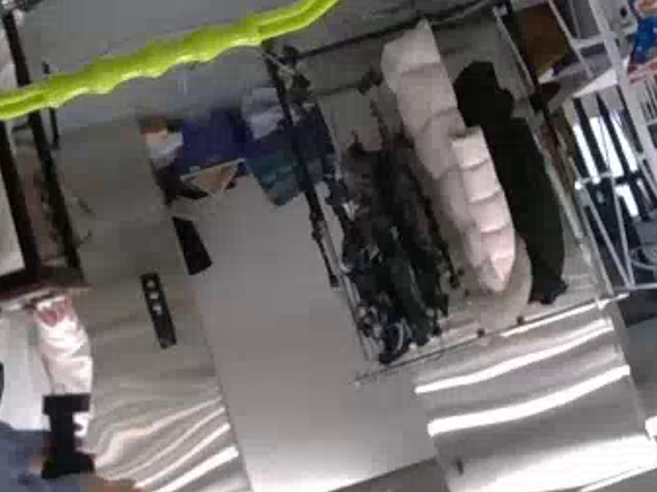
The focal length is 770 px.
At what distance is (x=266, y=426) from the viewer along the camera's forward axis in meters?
5.130

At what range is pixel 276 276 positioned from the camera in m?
5.110

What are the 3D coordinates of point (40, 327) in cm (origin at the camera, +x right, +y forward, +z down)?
(-72.8, 193.8, 20.3)

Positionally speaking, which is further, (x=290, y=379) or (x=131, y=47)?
(x=290, y=379)

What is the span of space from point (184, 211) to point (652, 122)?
397.5 centimetres

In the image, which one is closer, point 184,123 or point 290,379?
point 184,123

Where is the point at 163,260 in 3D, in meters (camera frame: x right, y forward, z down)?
(-0.818, 3.803, 0.068)

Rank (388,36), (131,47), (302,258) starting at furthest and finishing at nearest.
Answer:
(302,258)
(388,36)
(131,47)

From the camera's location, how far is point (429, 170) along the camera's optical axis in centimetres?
332.3

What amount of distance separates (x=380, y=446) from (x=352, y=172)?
2571mm

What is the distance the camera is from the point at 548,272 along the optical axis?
127.40 inches

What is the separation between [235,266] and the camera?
5100mm

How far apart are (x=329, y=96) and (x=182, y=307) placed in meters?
1.259

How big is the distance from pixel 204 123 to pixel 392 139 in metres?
1.236

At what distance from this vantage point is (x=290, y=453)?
5.132m

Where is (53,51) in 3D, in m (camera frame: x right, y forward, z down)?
(-1.047, 2.839, -0.741)

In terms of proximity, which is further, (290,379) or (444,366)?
(290,379)

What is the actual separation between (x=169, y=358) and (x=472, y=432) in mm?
1489

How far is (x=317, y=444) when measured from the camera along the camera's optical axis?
5130 mm

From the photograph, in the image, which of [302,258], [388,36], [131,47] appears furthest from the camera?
[302,258]

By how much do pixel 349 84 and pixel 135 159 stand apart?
1125mm

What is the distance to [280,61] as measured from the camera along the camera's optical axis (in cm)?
325.0

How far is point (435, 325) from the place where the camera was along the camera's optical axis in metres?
3.407
